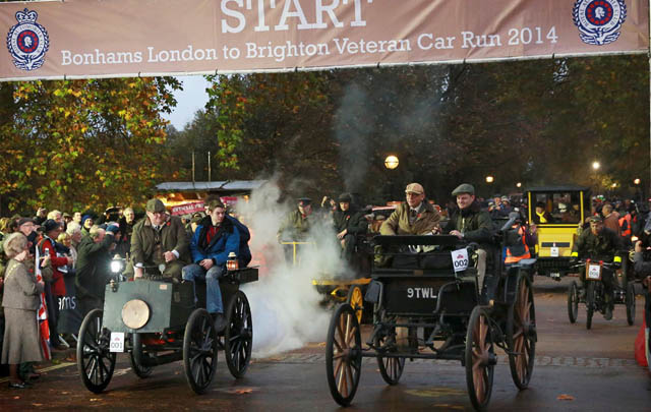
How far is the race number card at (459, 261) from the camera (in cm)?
890.6
